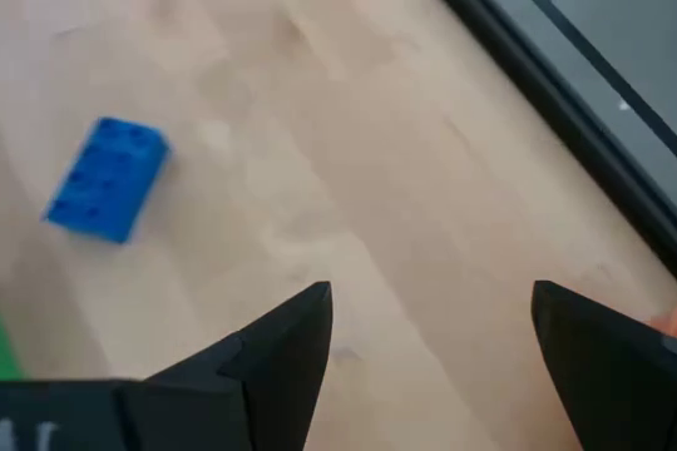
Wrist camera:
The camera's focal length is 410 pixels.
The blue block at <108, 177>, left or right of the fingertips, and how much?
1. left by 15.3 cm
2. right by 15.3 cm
1. left by 15.3 cm
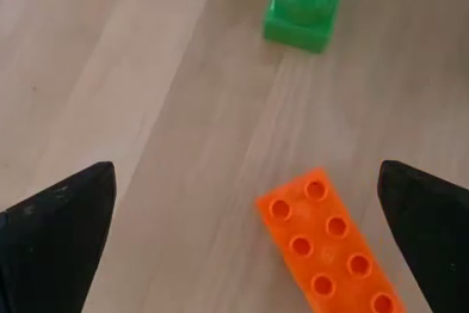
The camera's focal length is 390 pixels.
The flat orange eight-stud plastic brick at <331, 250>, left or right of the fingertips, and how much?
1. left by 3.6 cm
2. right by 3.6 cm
2. right by 3.6 cm
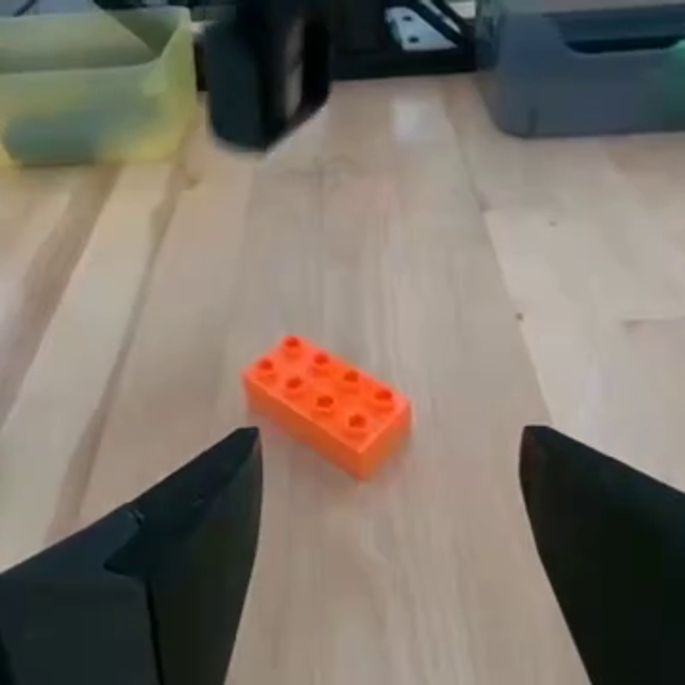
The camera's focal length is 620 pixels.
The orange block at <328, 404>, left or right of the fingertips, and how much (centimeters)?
Left by 1.1 cm
